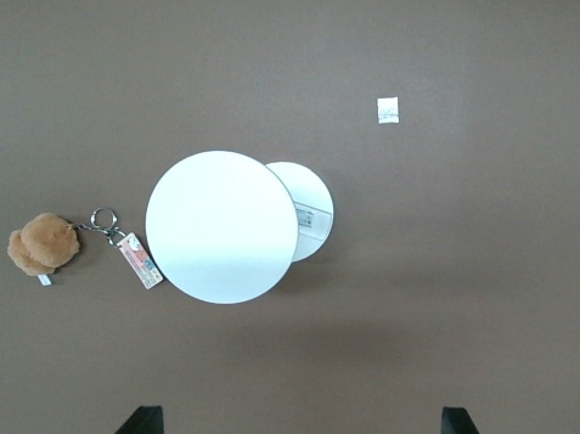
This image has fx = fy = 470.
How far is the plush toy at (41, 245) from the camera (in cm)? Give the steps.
Actual size ≈ 7.6 cm
Edges: (17, 264), (70, 224)
Size in the image = √((70 - 17)² + (264 - 224)²) = 66 px
Distance = focal length · actual size / size in the image = 470 · 7.6 / 66 = 54.1 cm
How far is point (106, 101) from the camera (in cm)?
55.8
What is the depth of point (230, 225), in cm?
35.6
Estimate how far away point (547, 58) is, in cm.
55.1
